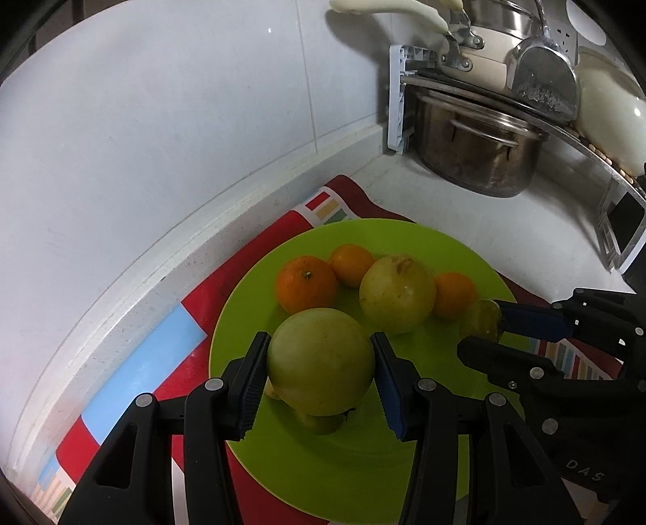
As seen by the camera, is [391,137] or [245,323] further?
[391,137]

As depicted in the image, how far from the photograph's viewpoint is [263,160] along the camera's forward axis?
20.4 cm

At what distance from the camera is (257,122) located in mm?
176

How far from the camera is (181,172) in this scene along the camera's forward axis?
15.0 cm

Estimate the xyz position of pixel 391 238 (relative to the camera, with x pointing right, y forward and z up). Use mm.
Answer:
(59, 198, 29)

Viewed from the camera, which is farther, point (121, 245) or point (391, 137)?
point (391, 137)

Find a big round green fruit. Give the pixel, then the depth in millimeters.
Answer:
[321, 366], 84 millimeters

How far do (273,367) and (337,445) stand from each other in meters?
0.074

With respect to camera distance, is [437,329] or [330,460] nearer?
[330,460]

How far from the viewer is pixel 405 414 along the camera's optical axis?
66 millimetres

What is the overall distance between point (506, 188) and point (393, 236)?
19.8 cm

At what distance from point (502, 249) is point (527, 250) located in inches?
1.51

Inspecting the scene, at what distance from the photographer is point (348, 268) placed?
6.62 inches

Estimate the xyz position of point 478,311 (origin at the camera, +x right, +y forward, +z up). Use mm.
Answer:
(85, 113, -20)

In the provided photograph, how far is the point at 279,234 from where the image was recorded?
208 mm

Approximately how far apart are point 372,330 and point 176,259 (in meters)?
0.155

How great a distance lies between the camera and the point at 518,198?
25.2 cm

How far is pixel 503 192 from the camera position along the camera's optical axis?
24.4cm
